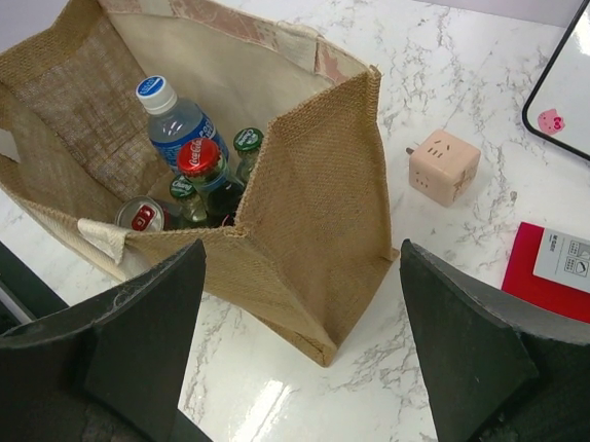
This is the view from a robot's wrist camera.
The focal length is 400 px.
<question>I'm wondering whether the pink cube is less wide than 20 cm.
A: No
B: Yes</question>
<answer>B: Yes</answer>
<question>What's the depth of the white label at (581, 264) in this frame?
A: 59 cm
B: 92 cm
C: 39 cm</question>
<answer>C: 39 cm</answer>
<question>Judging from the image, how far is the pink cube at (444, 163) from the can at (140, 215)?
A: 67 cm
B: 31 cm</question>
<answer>B: 31 cm</answer>
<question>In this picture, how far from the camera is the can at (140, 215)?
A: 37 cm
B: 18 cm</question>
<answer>A: 37 cm</answer>
